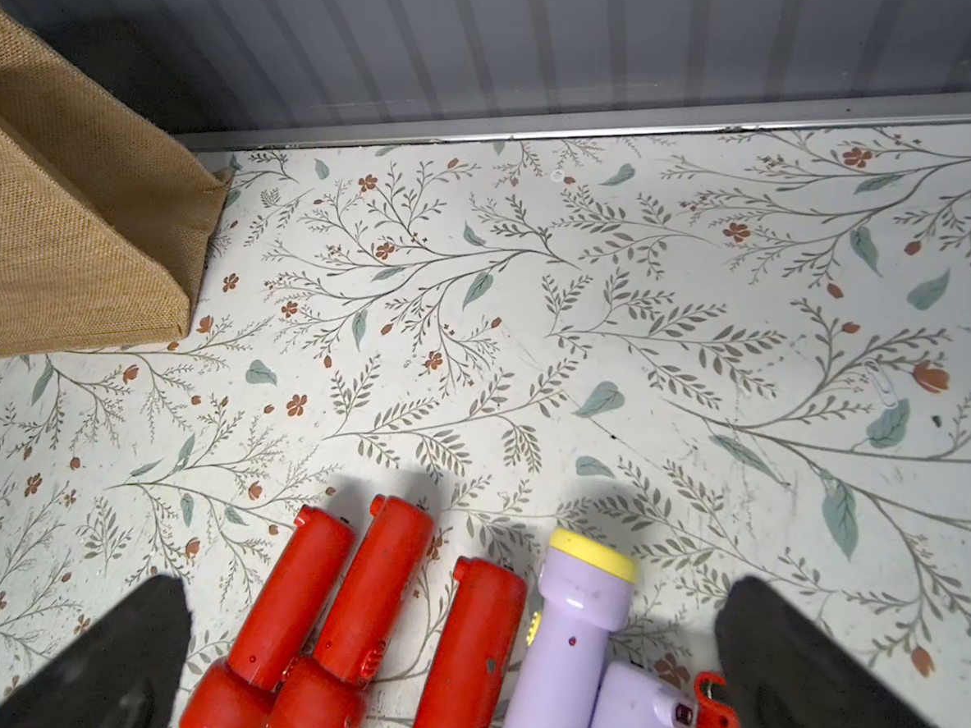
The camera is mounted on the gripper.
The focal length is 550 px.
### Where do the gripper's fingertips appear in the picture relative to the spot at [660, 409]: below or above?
Below.

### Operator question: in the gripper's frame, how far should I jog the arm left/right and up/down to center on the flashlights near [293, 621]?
Left by 0.095 meters, then down by 0.201 meters.

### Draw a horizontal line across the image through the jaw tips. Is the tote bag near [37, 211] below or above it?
Above.

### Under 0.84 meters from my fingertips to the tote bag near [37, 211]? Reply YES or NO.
YES.

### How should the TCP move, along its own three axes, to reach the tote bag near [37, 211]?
Left by 0.303 meters, then down by 0.037 meters, then forward by 0.309 meters.

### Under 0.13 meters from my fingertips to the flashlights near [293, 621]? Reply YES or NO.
NO.

